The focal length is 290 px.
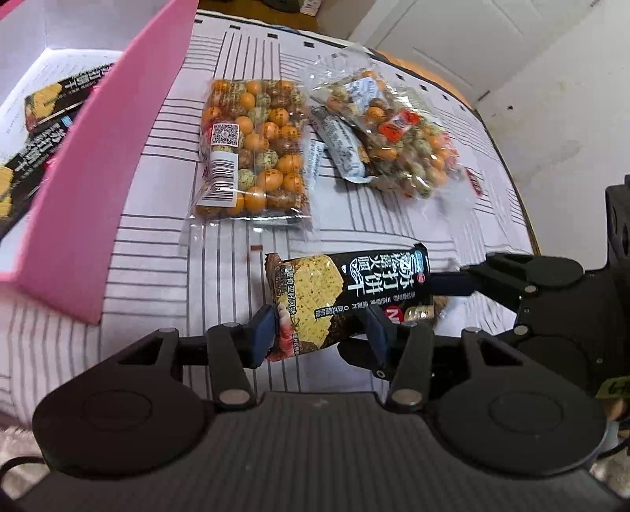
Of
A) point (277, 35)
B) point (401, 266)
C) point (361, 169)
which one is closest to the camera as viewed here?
point (401, 266)

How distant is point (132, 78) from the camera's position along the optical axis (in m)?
0.118

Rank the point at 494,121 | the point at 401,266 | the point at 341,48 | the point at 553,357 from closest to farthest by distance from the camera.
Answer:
1. the point at 553,357
2. the point at 401,266
3. the point at 341,48
4. the point at 494,121

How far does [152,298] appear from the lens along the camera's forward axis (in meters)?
0.163

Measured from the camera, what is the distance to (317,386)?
0.189 metres

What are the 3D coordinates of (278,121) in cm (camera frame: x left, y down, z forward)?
(3.1, -9.6, 21.8)

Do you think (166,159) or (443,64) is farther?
(443,64)

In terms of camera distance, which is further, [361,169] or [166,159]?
[361,169]

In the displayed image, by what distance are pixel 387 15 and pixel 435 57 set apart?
14.34 inches

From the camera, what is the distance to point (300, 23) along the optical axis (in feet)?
3.956

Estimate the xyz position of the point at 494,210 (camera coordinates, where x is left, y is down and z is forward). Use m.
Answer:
(-0.264, -0.048, 0.384)

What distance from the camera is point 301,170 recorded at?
215 mm

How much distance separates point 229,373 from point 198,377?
111 millimetres

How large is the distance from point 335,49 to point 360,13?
933 mm

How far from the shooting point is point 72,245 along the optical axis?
0.310ft

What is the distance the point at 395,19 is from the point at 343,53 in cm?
93.7

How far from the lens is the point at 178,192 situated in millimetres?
197

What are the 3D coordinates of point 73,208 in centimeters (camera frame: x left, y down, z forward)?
(10.2, -1.4, 9.0)

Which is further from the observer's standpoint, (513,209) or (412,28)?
(412,28)

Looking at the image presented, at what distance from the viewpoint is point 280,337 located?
0.136m

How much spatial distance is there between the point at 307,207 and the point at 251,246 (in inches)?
1.93

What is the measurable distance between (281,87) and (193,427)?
0.828 feet

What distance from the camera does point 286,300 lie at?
139 millimetres
